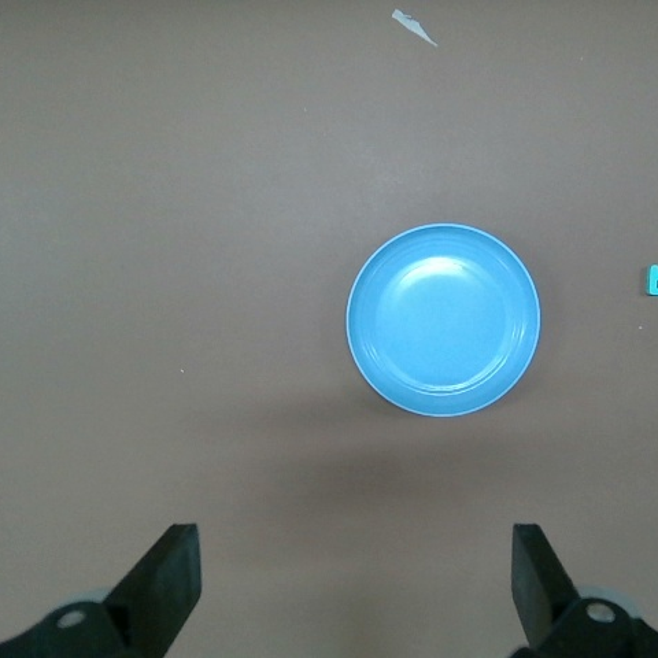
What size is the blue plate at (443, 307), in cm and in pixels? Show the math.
True size ≈ 19.7 cm
Edges: (443, 224), (443, 416)
Size in pixels = 416 - 224 = 192 px
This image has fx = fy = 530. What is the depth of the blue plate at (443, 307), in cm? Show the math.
Depth = focal length × true size / size in pixels = 530 × 19.7 / 192 = 54.4 cm
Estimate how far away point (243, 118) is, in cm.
53.8
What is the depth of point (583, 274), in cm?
56.0
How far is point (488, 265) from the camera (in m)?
0.547
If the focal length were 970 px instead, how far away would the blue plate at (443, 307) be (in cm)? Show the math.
Depth = focal length × true size / size in pixels = 970 × 19.7 / 192 = 99.5 cm
